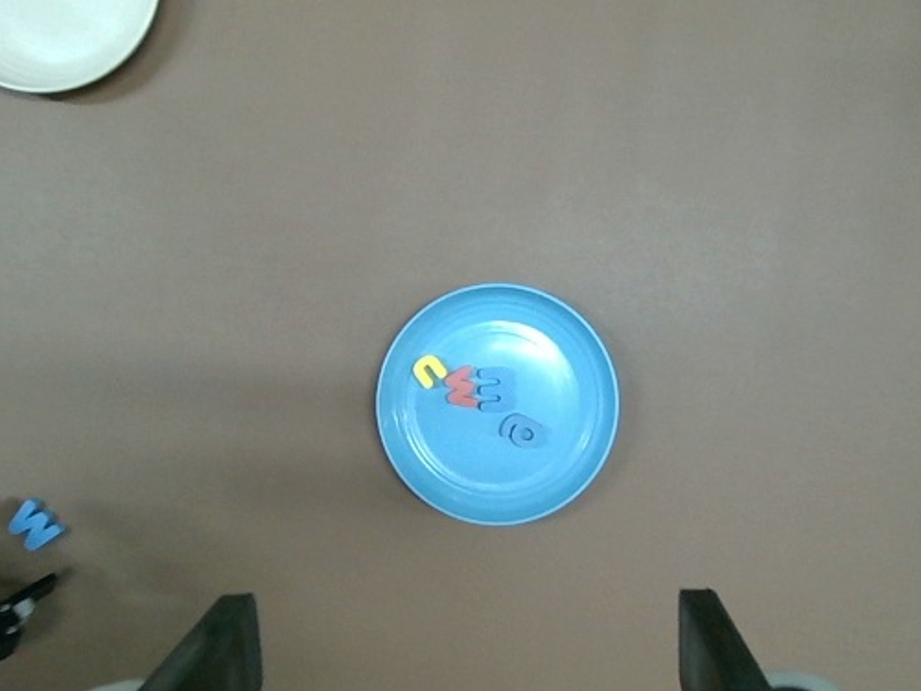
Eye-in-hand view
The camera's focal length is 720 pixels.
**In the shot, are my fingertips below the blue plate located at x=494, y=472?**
yes

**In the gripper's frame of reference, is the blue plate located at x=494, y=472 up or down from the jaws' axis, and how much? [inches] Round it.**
4 in down

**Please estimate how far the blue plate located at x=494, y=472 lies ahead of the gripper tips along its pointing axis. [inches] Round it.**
17 in

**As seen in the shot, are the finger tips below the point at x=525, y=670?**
no

